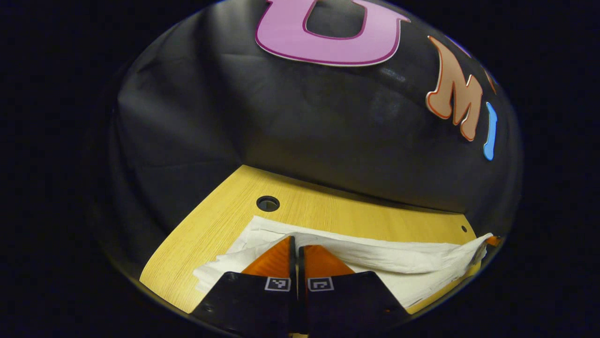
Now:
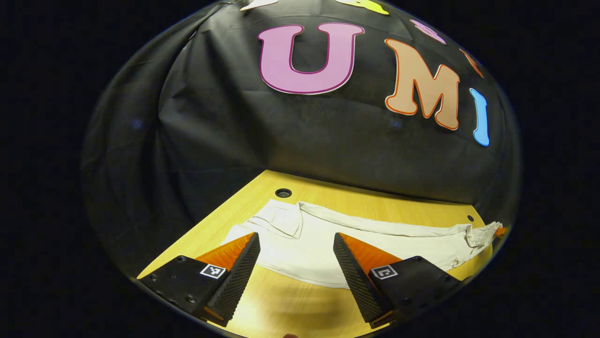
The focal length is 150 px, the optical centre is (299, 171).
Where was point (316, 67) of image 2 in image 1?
[343, 34]
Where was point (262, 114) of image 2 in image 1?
[245, 88]
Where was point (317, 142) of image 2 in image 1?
[324, 135]
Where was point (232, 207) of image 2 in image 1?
[200, 228]
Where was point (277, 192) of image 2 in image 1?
[259, 201]
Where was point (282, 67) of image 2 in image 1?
[290, 26]
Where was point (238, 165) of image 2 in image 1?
[206, 161]
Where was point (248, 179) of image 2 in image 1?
[219, 178]
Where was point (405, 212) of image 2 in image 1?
[412, 225]
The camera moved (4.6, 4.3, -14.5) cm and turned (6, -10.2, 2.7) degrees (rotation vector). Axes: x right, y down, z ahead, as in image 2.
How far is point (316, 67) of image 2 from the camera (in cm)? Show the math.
In image 1: (343, 34)
Lens distortion: too large to triangulate
Depth by eye ≈ 29.5 cm
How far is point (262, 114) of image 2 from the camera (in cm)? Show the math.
In image 1: (245, 88)
Lens distortion: too large to triangulate
Depth by eye ≈ 42.5 cm
